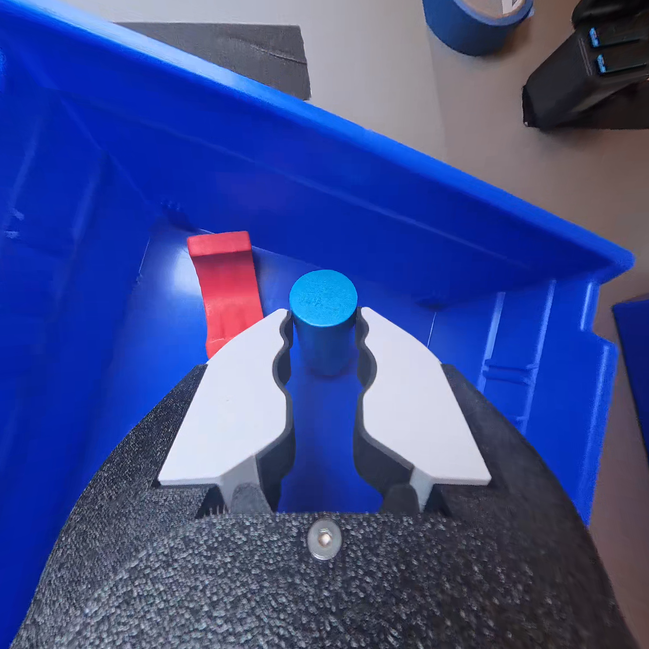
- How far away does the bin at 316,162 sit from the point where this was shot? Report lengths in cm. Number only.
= 10.3
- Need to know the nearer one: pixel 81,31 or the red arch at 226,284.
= pixel 81,31
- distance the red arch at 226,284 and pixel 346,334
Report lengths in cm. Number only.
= 7.2
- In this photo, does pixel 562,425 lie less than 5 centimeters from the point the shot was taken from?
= No.
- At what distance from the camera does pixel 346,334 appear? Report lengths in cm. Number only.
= 13.9
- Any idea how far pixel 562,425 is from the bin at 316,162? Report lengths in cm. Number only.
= 13.6
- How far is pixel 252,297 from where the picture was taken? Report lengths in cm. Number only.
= 16.6
